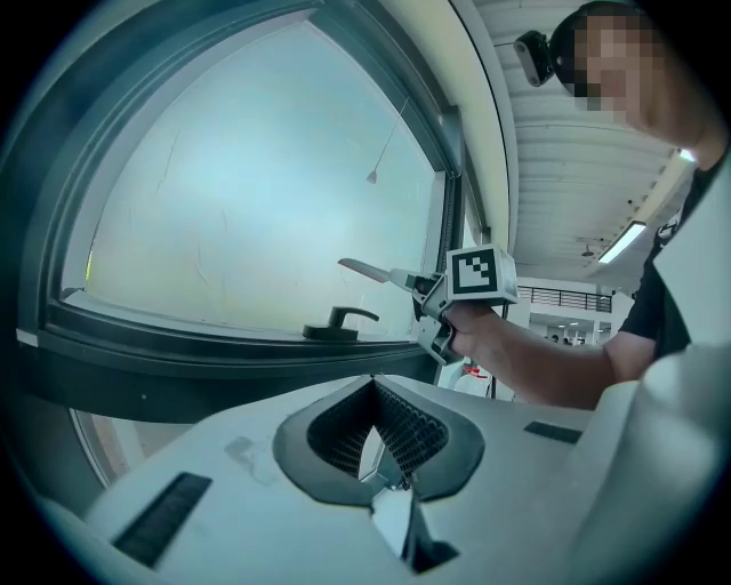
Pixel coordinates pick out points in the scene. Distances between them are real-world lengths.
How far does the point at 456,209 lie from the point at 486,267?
0.61m

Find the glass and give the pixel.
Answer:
(250, 194)

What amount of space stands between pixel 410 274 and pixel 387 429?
0.22m

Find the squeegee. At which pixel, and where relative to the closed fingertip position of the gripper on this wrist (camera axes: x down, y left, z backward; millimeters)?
[371,271], offset (-92, 1, -222)

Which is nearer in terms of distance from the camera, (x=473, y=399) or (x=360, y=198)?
(x=473, y=399)

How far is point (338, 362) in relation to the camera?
27.5cm

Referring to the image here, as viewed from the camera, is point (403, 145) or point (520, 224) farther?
point (520, 224)

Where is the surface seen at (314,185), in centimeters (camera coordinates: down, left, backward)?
(-19.3, 9.7, -28.0)

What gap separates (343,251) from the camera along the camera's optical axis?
34.7cm

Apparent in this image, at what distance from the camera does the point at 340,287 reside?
0.35 meters

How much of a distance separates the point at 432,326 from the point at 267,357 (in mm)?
225

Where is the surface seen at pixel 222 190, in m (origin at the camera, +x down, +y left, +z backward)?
(-0.138, 0.199, -0.174)

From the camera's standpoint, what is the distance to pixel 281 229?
24.9 centimetres

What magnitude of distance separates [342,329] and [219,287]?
21.2cm

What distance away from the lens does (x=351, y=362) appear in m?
0.30

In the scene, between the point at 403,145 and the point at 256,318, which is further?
the point at 403,145

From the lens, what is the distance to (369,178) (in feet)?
1.25

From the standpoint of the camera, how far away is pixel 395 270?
11.52 inches

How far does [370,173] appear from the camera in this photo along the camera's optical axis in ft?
1.25
